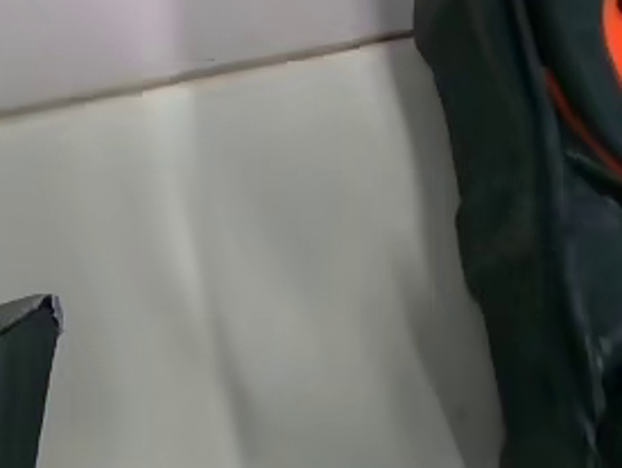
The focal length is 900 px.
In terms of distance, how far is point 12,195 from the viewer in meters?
0.121

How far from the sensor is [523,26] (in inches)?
5.51

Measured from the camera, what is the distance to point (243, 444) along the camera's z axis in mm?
115

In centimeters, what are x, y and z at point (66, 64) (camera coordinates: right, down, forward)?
(-3.6, -2.5, 13.3)

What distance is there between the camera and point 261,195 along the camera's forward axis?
13.2 cm

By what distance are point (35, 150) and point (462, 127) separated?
2.59 inches

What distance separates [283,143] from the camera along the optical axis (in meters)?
0.137

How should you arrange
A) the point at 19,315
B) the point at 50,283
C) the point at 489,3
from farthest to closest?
1. the point at 489,3
2. the point at 50,283
3. the point at 19,315

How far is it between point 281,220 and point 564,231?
4.0cm

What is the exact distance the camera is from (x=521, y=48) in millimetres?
138

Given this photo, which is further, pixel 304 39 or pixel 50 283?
pixel 304 39

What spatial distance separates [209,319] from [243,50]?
4.6 cm

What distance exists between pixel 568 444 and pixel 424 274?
0.110 feet

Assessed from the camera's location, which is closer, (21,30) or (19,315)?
(19,315)

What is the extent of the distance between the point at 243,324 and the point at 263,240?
0.013 meters

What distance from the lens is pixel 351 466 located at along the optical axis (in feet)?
0.390

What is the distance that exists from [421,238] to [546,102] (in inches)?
1.07

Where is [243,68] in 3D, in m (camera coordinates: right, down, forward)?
(-0.011, -0.026, 0.141)

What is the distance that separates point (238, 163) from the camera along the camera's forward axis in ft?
0.436

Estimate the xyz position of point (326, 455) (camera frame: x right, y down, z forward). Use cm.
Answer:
(0.2, 3.0, 11.8)

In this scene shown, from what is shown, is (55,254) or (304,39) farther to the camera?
(304,39)

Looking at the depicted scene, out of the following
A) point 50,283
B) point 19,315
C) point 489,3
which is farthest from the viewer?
point 489,3

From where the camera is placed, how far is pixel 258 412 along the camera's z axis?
0.386ft
